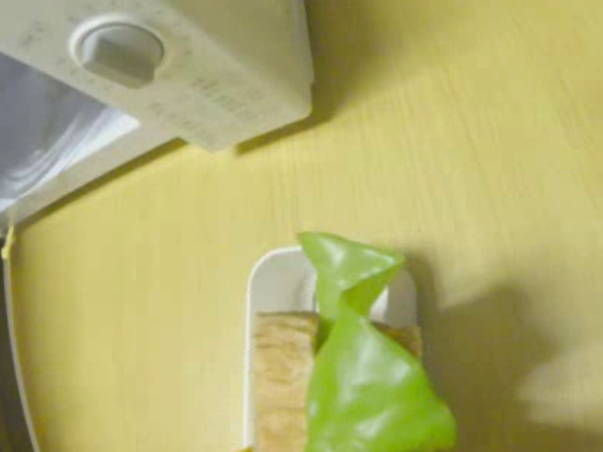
The range from the camera to the white dish @ (277, 286) is 24.0cm.
The point at (560, 377) appears at a camera distance of 18.2cm.
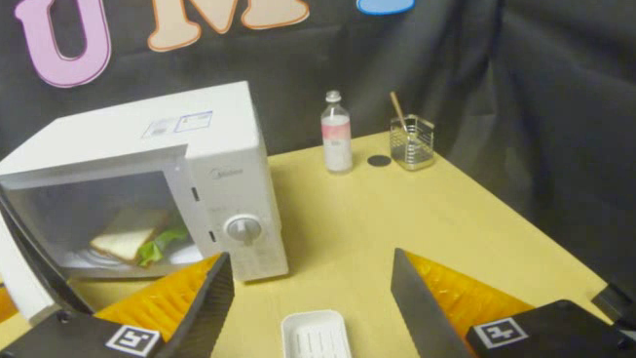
The range from the camera to the microwave @ (199, 143) is 31.8cm.
The small bottle @ (336, 134) appears at a camera distance of 64.3cm.
